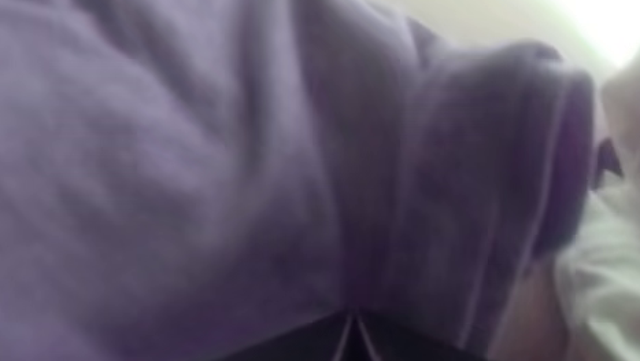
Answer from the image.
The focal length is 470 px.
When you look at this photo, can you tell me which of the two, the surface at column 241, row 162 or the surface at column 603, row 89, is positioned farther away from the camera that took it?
Of the surface at column 241, row 162 and the surface at column 603, row 89, the camera is farther from the surface at column 603, row 89.
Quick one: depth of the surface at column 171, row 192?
Along the camera's viewing axis, the surface at column 171, row 192 is 11.0 cm out.
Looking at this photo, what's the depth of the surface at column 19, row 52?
Along the camera's viewing axis, the surface at column 19, row 52 is 10.8 cm out.
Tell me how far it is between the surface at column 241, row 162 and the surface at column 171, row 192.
The distance from the surface at column 241, row 162 to the surface at column 171, row 192 is 2.1 cm.
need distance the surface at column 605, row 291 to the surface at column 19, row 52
The distance from the surface at column 605, row 291 to the surface at column 19, row 52 is 18.1 cm.
